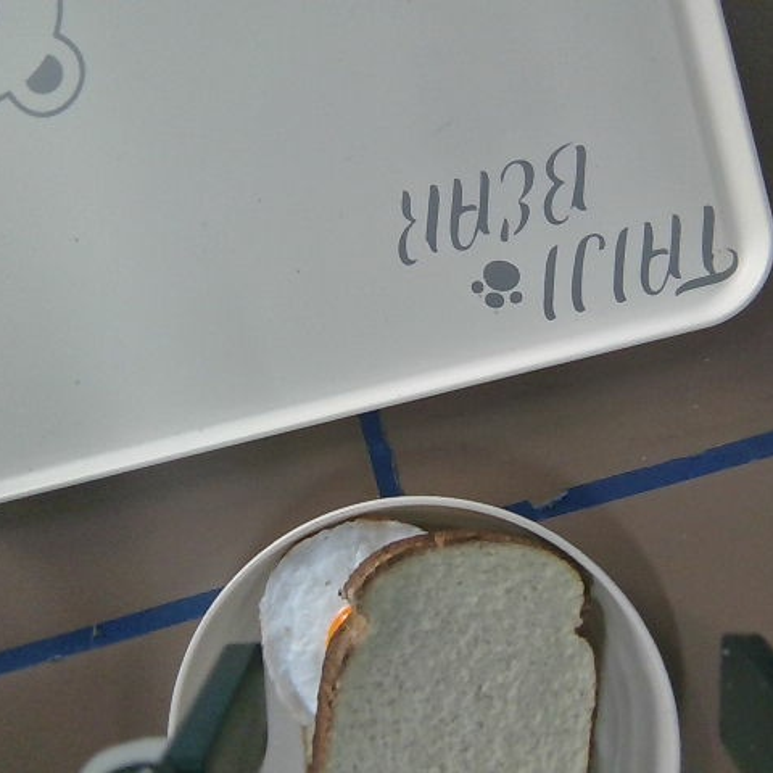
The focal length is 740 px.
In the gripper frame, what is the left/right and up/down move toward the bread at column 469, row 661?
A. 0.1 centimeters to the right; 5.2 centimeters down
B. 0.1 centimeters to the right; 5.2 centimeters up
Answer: A
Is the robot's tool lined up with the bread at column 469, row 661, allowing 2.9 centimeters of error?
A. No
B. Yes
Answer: A
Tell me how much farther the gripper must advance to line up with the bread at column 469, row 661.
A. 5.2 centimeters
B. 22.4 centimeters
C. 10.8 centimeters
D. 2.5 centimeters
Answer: C
